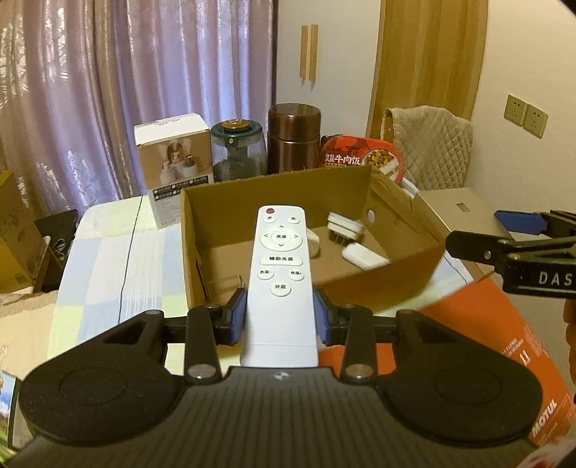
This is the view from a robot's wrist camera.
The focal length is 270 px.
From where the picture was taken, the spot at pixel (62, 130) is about 968 mm away.
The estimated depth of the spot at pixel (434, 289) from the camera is 396 mm.
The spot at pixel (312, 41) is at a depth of 769 mm.
